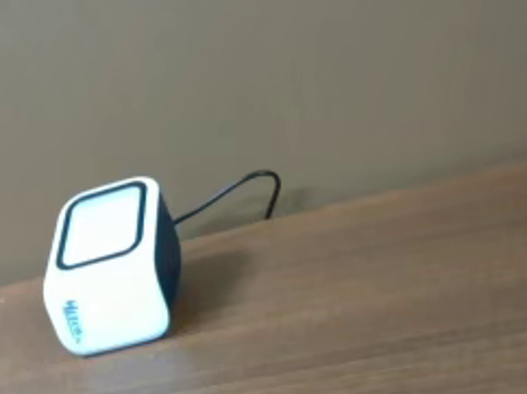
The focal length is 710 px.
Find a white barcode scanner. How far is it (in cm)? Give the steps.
Position in the image: (118, 255)
Edges: (44, 282), (180, 250)
Size in pixels = sqrt((180 - 44)**2 + (282 - 250)**2) = 140 px
True size ~ 10.4 cm
Depth = focal length * true size / size in pixels = 710 * 10.4 / 140 = 52.7 cm
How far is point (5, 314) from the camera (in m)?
0.648
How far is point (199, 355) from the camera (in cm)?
48.3
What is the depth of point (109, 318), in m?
0.512
